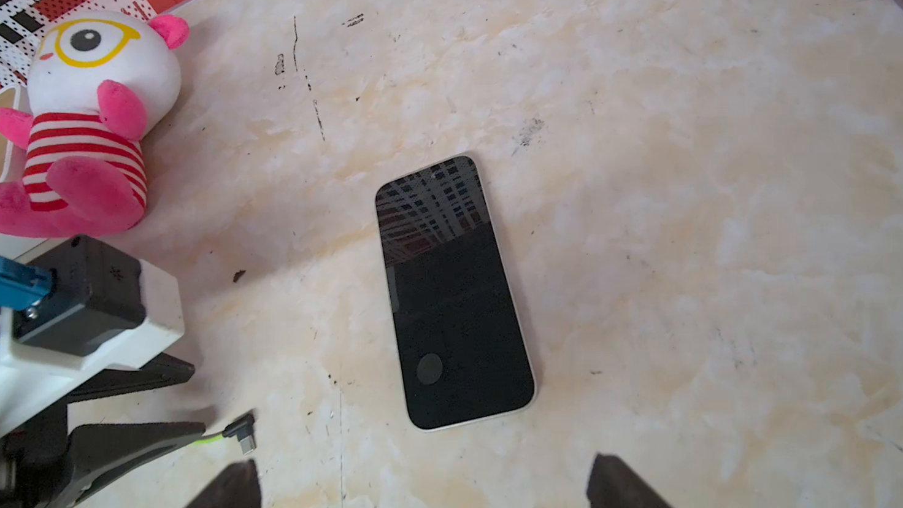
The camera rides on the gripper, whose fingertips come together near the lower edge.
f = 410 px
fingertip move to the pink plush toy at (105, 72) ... left 0.25 meters, then up 0.07 meters, then forward 0.28 meters
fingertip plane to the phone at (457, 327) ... 0.13 meters
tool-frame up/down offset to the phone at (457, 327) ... down 0.05 meters
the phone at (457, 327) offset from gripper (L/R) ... right 0.02 meters
